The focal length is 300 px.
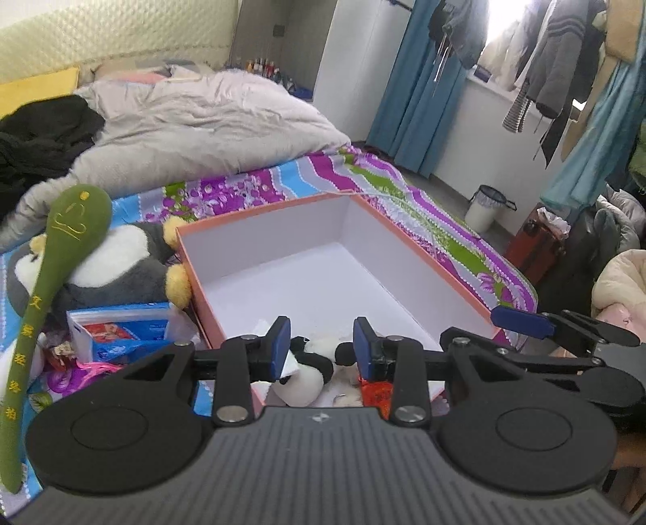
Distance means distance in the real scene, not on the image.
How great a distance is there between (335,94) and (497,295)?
1.81 m

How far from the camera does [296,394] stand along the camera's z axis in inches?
12.31

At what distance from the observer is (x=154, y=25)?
3.694 feet

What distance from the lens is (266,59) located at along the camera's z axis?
5.746 feet

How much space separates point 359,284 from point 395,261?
77 mm

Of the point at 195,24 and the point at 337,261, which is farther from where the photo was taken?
the point at 195,24

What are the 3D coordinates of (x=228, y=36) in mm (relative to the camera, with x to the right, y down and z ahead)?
(-598, -1387, 1485)

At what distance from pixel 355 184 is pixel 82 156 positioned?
2.199ft

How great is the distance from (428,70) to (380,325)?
6.982 ft

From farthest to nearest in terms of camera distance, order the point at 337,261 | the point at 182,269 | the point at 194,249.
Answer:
1. the point at 337,261
2. the point at 194,249
3. the point at 182,269

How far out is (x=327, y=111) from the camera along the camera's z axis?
196.1cm

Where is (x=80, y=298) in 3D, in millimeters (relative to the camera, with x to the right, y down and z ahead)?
(-304, 55, 286)

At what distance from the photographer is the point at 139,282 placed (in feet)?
1.02

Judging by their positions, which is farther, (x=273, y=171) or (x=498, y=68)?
(x=498, y=68)

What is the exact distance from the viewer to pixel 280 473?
43 mm

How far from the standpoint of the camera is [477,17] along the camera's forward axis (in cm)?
90.1

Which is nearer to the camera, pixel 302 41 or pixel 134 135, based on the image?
pixel 134 135

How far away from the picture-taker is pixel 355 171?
83.7cm

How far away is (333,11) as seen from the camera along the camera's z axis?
4.560ft

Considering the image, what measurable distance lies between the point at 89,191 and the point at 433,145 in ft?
7.58

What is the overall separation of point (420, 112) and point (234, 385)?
2.37 meters

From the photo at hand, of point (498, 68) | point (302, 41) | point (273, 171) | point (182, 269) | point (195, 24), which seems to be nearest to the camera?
point (182, 269)

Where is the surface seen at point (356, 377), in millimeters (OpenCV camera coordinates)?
(43, 156, 362)
